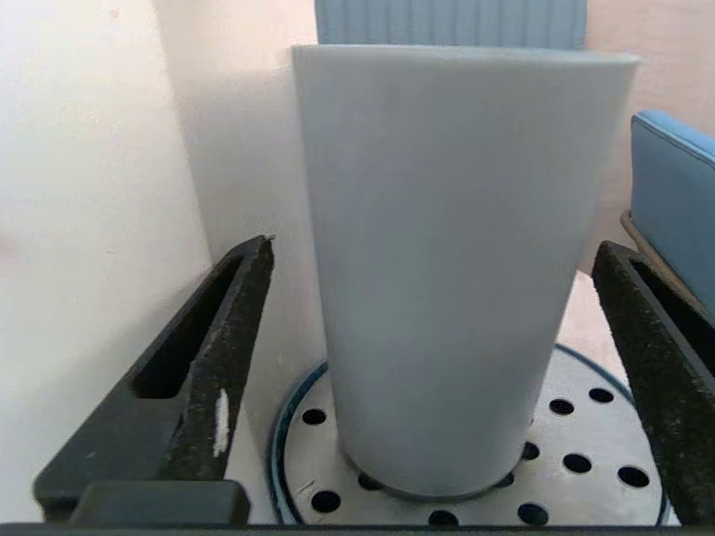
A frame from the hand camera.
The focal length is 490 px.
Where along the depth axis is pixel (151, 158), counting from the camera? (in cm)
11.2

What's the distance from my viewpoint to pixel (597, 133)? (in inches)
4.0

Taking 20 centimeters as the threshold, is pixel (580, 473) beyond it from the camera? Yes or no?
no

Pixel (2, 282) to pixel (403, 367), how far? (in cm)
9.1

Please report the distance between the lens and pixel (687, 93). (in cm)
95.6

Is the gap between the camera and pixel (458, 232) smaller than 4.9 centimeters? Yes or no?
no

